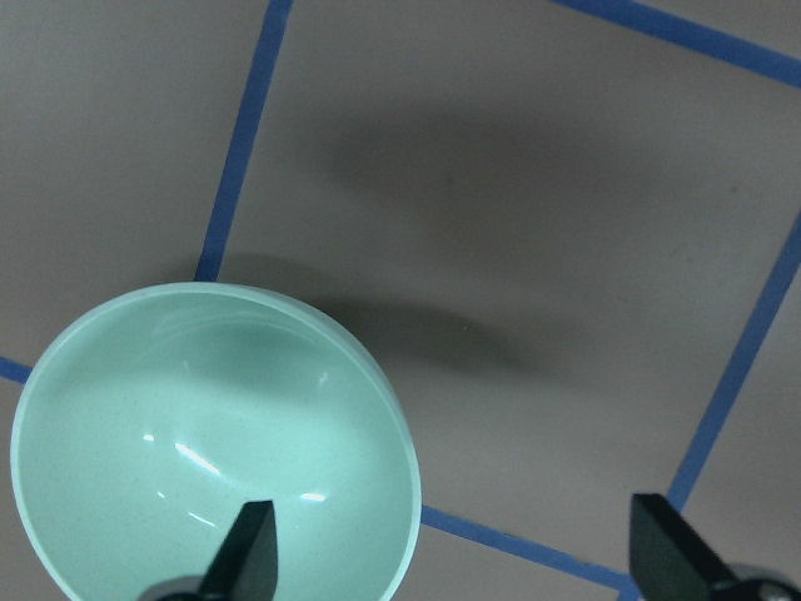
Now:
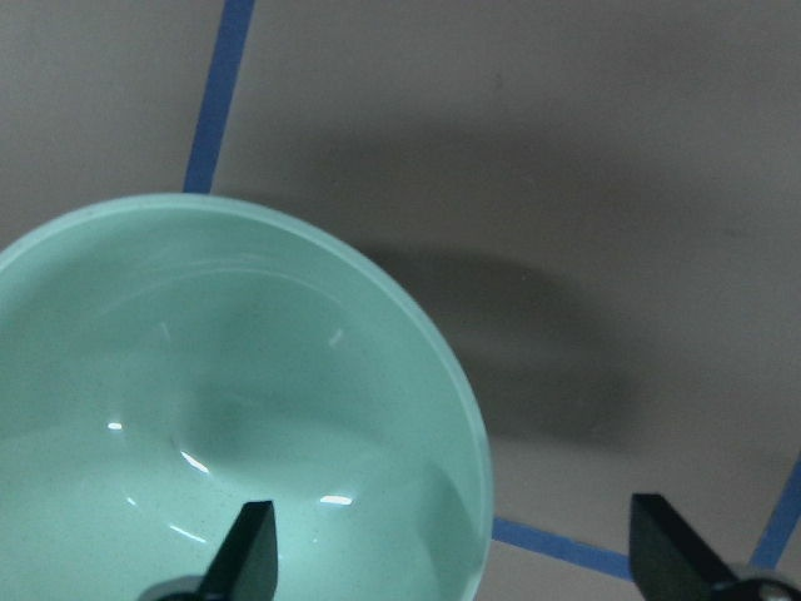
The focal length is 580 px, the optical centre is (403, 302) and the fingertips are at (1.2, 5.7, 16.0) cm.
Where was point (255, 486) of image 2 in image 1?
[253, 483]
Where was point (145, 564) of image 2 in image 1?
[168, 540]
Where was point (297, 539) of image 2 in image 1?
[283, 525]
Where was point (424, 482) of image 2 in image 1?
[376, 487]
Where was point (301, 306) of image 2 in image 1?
[290, 347]
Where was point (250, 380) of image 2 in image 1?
[251, 401]
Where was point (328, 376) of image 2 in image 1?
[310, 400]
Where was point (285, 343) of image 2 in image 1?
[278, 374]
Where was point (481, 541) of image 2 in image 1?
[412, 532]
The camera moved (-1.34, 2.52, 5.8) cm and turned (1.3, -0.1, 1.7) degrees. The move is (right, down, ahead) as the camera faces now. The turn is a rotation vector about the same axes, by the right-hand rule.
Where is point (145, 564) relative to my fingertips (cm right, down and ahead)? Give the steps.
In image 1: (168, 540)
Lens distortion: small
Corrected for the turn = (168, 540) rotated by (-1.3, 0.1, -1.7) degrees = (174, 562)
Disparity in x = 174 − 145 = 29 px
Pixels from centre = 174 − 403 = -229 px
Depth = (focal length × move right − pixels from centre × move ahead) / disparity = (580 × (-1.34) − (-229) × 5.8) / 29 = (-777.2 − (-1328.2)) / 29 = 551 / 29 = 19.0 cm
Right of the camera = (x − centre x) × depth / focal length = (145 − 403) × 19.0 / 580 = -8.5 cm
Down from the camera = (y − centre y) × depth / focal length = (564 − 302) × 19.0 / 580 = 8.6 cm
Offset = (right, down, depth) − fingertips = (-8.5, 8.6, 19.0) − (1.2, 5.7, 16.0) = (-9.7, 2.9, 3.0) cm
Is that point where the fingertips would close? no
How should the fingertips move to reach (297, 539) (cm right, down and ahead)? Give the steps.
In image 1: (283, 525)
Lens distortion: small
Corrected for the turn = (283, 525) rotated by (-1.3, 0.1, -1.7) degrees = (290, 544)
Disparity in x = 290 − 297 = -7 px, too small to triangulate
Depth ≈ 19.9 cm
Right of the camera = (x − centre x) × depth / focal length = (297 − 403) × 19.9 / 580 = -3.6 cm
Down from the camera = (y − centre y) × depth / focal length = (539 − 302) × 19.9 / 580 = 8.1 cm
Offset = (right, down, depth) − fingertips = (-3.6, 8.1, 19.9) − (1.2, 5.7, 16.0) = (-4.8, 2.4, 3.9) cm
Is that point where the fingertips would close? no
